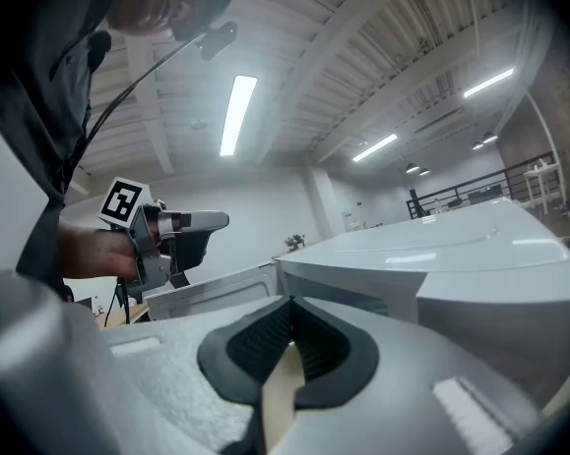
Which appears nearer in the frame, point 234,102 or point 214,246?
point 234,102

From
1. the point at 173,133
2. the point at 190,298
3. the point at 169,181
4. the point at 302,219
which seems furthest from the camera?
the point at 302,219

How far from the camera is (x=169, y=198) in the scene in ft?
7.371

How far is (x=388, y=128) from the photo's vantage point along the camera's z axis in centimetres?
287.3

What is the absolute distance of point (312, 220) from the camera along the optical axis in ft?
11.331

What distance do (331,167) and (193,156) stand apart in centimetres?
330.7

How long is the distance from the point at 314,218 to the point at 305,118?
213.6 cm

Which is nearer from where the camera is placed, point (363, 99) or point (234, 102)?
point (234, 102)

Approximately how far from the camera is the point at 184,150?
2.182m

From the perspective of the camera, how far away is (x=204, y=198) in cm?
251.8

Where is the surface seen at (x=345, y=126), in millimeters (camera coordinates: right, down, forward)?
(1178, -2023, 2498)

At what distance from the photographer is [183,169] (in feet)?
7.764

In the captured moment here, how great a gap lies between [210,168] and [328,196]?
2.643 meters

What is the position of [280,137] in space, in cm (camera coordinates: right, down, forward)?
(-10.9, -177.4, 266.1)

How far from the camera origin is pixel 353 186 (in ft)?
13.749

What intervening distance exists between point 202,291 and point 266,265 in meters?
0.162

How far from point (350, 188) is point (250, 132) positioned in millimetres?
3178

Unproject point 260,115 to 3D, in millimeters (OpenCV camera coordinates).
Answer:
(-396, -1729, 1974)

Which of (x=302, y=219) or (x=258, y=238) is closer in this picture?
(x=258, y=238)

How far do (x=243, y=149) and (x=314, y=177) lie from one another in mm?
1703

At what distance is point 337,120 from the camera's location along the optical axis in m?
2.448

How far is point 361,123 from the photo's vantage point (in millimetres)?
2188

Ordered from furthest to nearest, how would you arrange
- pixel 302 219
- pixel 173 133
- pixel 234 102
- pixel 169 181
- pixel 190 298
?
pixel 302 219, pixel 169 181, pixel 173 133, pixel 234 102, pixel 190 298
